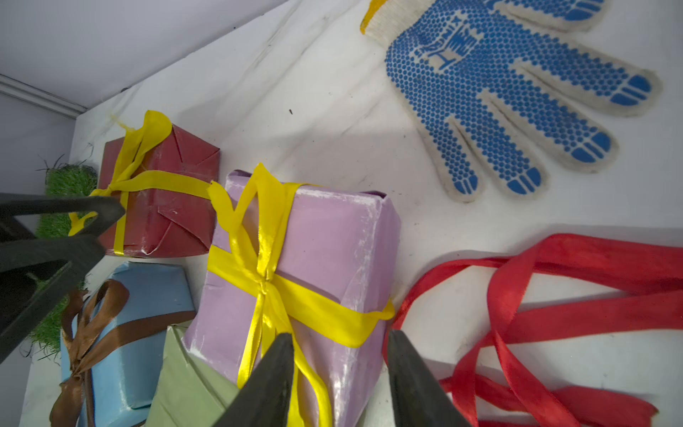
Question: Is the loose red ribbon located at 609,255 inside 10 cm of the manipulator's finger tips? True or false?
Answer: False

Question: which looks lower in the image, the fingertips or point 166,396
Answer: Point 166,396

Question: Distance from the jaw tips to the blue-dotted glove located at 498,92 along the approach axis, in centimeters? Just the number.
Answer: 13.7

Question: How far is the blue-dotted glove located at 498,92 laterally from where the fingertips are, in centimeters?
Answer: right 12.1

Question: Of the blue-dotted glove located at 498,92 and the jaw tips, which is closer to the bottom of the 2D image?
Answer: The jaw tips

